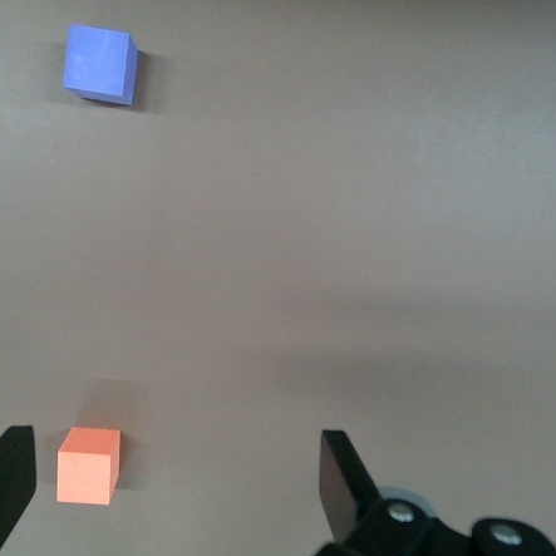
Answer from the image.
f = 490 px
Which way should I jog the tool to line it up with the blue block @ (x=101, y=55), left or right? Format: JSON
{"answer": "left"}
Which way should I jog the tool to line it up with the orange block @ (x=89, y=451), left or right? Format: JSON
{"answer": "left"}
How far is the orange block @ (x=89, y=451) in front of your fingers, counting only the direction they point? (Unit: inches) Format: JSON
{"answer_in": 14.5}
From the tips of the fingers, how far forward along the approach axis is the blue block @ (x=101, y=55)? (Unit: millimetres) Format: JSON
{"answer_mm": 337}
